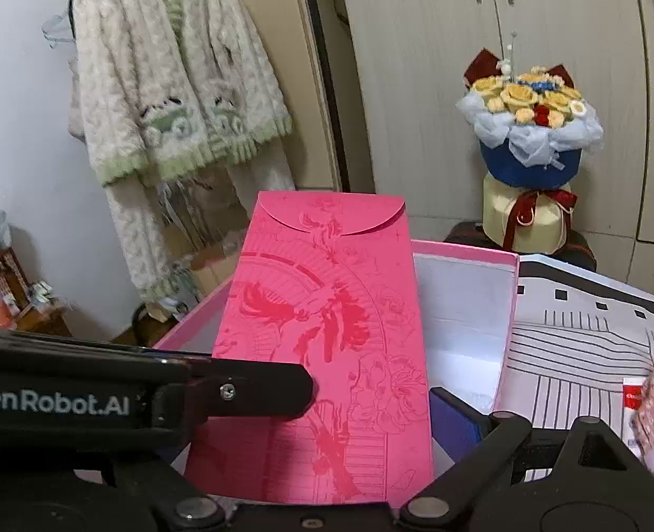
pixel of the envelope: (328, 350)
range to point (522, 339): 0.35 m
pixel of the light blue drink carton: no light blue drink carton in view
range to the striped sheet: 0.32 m
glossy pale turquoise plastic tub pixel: glossy pale turquoise plastic tub not found
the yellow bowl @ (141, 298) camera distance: not in view
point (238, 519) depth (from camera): 0.05 m
